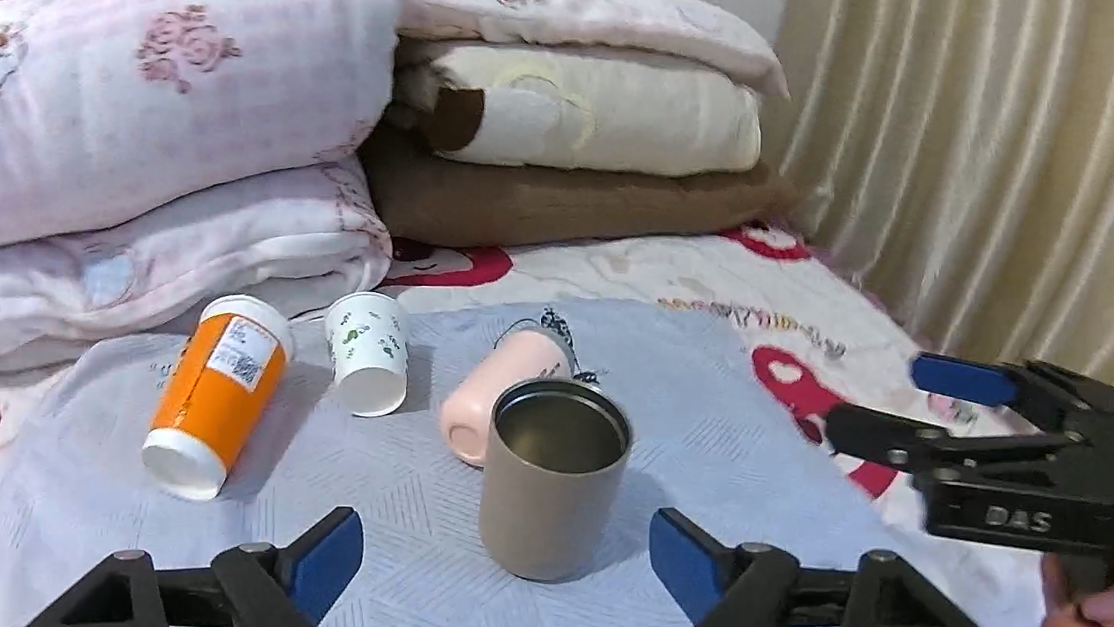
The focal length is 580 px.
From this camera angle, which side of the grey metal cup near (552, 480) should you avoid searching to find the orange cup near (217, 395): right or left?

right

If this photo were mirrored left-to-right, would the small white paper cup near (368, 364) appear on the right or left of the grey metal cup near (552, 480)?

right

